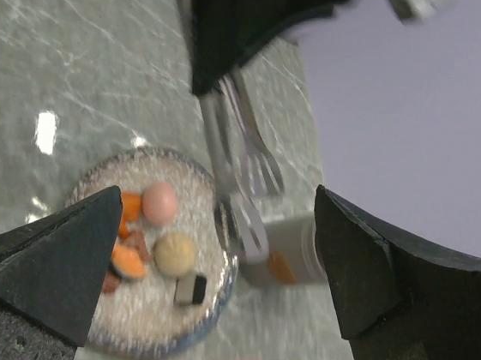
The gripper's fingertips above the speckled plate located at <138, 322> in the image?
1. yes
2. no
1
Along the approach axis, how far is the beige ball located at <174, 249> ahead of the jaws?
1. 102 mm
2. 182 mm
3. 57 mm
1
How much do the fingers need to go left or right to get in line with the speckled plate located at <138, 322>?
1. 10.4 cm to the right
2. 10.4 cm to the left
2
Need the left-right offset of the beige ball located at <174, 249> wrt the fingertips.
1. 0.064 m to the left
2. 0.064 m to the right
1
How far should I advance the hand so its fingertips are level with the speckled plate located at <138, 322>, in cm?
2.2 cm
